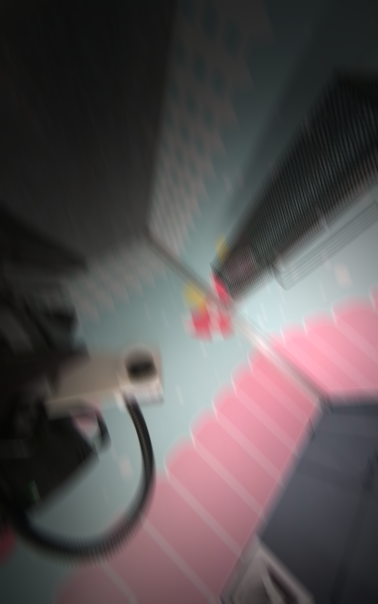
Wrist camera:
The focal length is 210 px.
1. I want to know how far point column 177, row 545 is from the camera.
21.2 in
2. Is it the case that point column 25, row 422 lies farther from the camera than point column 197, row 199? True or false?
false
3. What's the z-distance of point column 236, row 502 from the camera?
24.0 in
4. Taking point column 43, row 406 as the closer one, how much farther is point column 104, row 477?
16.4 in
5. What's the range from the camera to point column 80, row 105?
14.6 in
